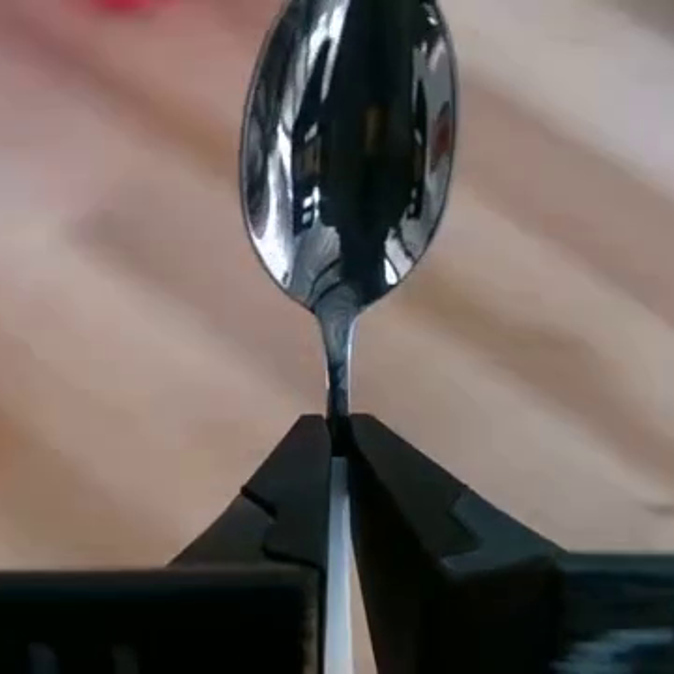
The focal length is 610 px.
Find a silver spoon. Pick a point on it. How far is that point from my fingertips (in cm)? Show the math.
Where the fingertips would meet: at (340, 442), depth ~ 10.9 cm
Silver spoon: at (351, 103), depth ~ 10.2 cm
Ahead = object depth - fingertip depth = 10.2 - 10.9 = -0.7 cm
Right of the fingertips ~ 0.1 cm
Down from the fingertips ~ -5.8 cm
Distance = sqrt(ahead**2 + right**2 + down**2) = sqrt((-0.7)**2 + 0.1**2 + (-5.8)**2) = 5.8 cm
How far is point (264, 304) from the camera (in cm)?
20.1
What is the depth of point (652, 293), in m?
0.192
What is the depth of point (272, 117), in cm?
10.5
